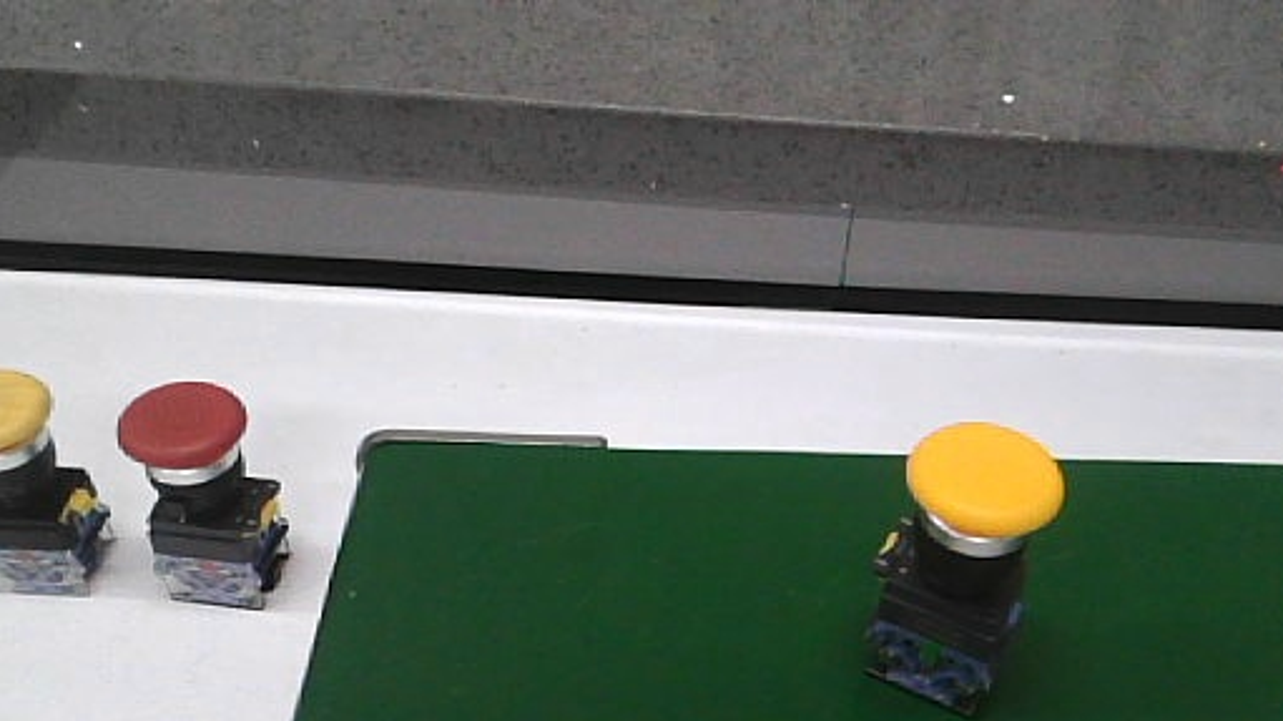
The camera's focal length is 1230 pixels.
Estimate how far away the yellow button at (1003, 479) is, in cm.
30.0
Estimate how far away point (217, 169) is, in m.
0.53
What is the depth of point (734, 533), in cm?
38.2
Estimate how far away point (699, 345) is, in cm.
56.0
